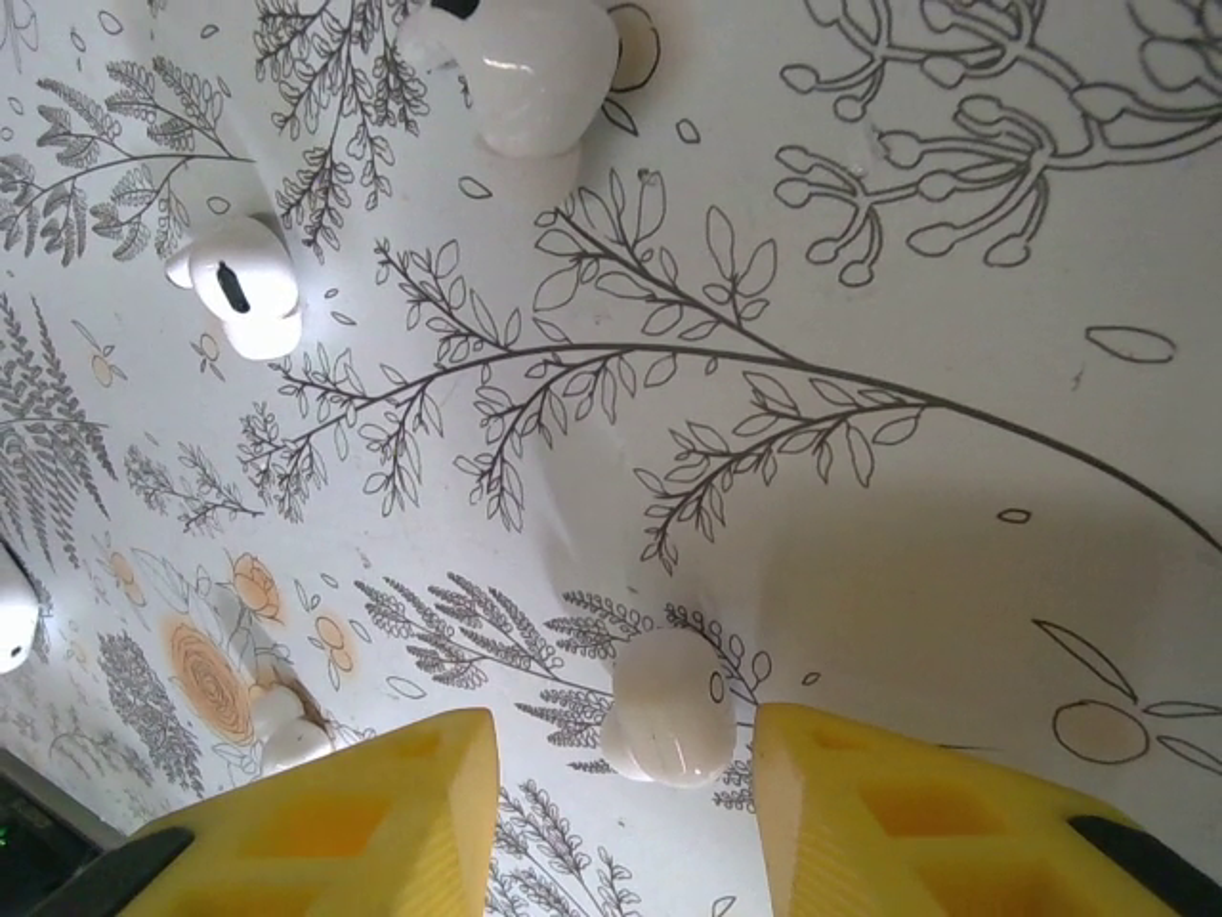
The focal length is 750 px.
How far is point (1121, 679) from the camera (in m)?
0.075
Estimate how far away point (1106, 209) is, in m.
0.063
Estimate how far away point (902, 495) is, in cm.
8.1
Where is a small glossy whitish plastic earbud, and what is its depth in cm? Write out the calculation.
Position in the image: (239, 266)
Edges: (203, 236), (299, 340)
Size in pixels = √((299 − 203)² + (340 − 236)²) = 142 px
Real size ≈ 2.1 cm
Depth = focal length × real size ÷ size in pixels = 750 × 2.1 ÷ 142 = 11.1 cm
